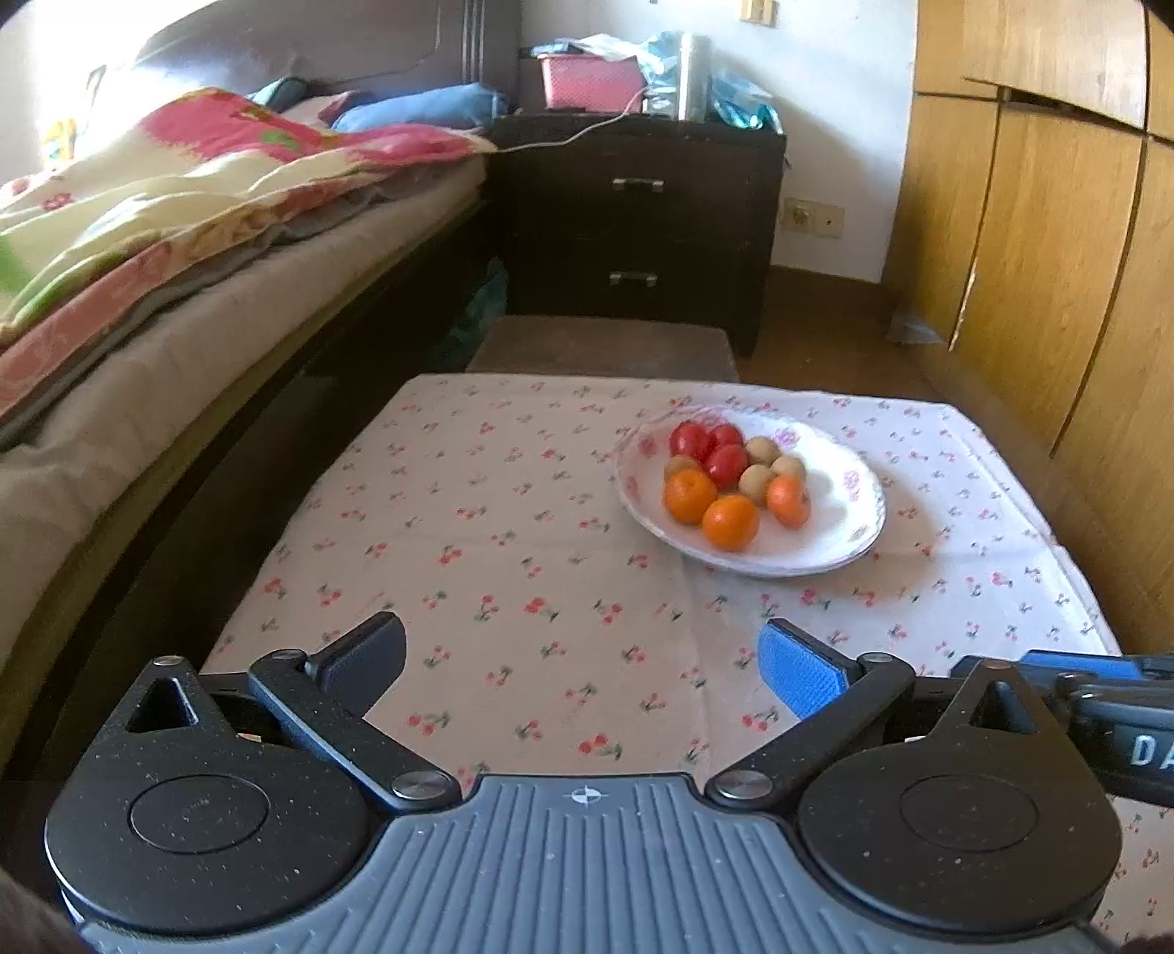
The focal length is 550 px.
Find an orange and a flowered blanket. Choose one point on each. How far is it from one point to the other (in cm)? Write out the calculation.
Orange: at (731, 518), depth ≈ 30.8 cm
Flowered blanket: at (177, 183), depth ≈ 30.1 cm
Difference across the image ≈ 49.9 cm
Depth difference = 30.8 - 30.1 = 0.7 cm
Distance = sqrt(difference across the image^2 + depth difference^2) = sqrt(49.9^2 + 0.7^2) = 49.9 cm
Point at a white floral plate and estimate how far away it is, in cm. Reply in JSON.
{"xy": [845, 521], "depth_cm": 33.5}
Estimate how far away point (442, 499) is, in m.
0.36
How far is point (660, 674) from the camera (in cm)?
26.3
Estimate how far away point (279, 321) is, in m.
0.35
